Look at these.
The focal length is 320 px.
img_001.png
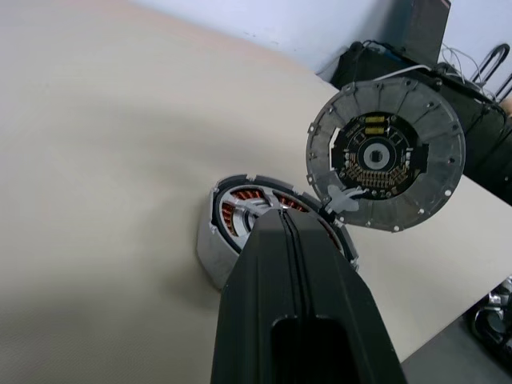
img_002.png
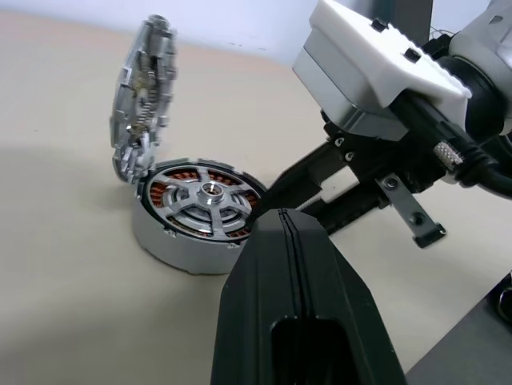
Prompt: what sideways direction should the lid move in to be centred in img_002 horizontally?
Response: Right.

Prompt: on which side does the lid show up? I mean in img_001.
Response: Right.

